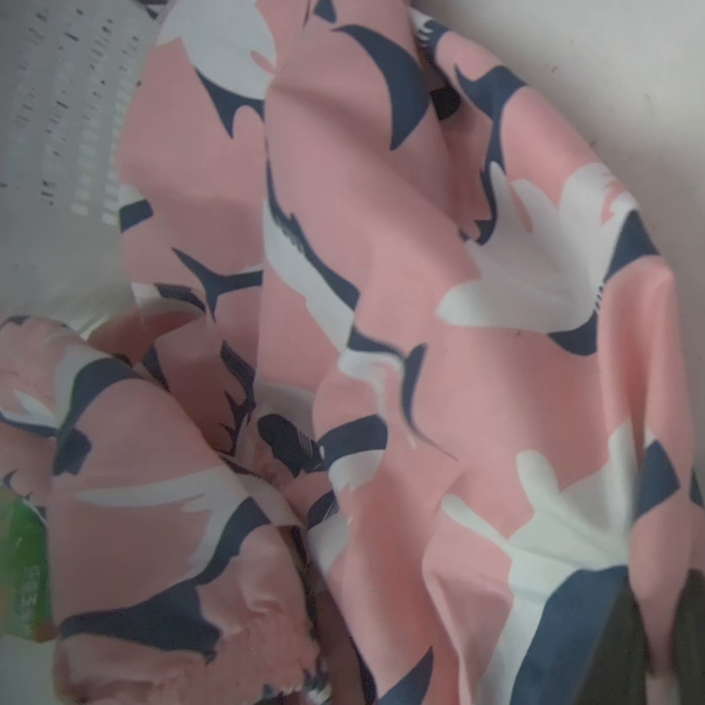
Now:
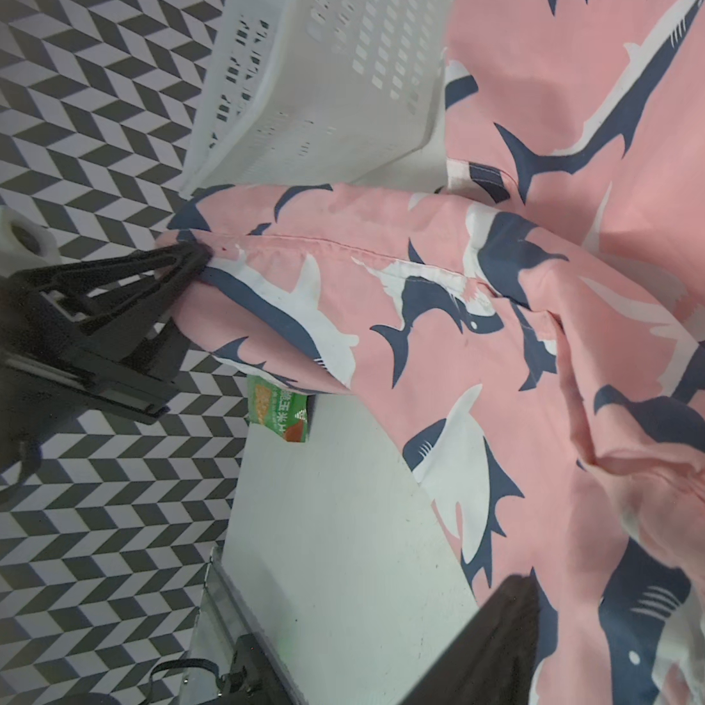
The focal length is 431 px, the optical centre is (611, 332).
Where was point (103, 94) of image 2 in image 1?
out of view
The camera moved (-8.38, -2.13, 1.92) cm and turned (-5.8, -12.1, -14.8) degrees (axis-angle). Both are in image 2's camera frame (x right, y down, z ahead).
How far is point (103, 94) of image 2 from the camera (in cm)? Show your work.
Match in image 1: out of view, so can't triangulate
Depth ≈ 48.1 cm
